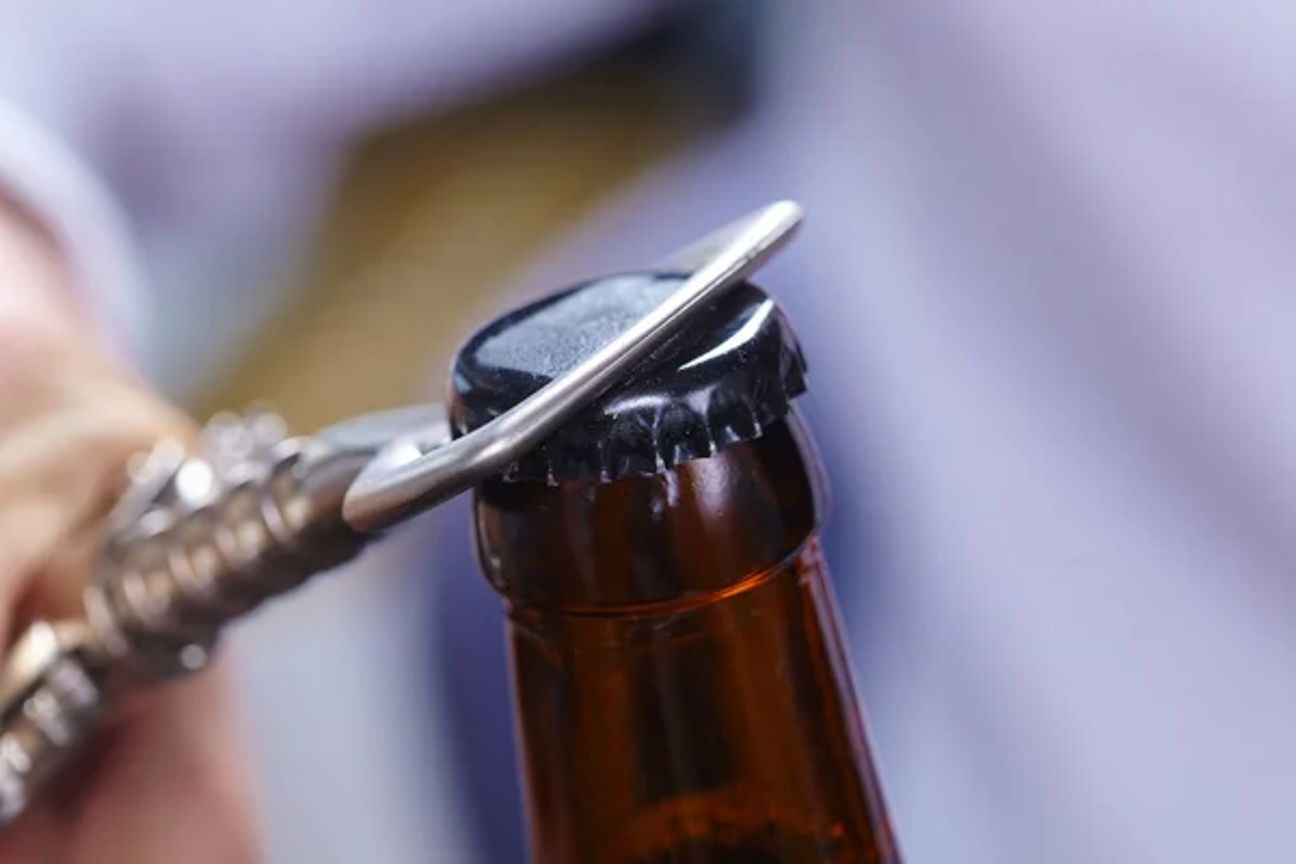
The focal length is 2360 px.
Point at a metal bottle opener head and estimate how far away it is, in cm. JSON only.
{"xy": [567, 396], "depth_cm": 19.8}
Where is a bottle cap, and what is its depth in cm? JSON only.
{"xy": [653, 398], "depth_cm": 20.2}
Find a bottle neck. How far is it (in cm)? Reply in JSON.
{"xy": [651, 530], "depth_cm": 21.2}
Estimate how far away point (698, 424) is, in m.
0.203
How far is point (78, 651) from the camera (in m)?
0.275
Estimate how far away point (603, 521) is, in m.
0.212
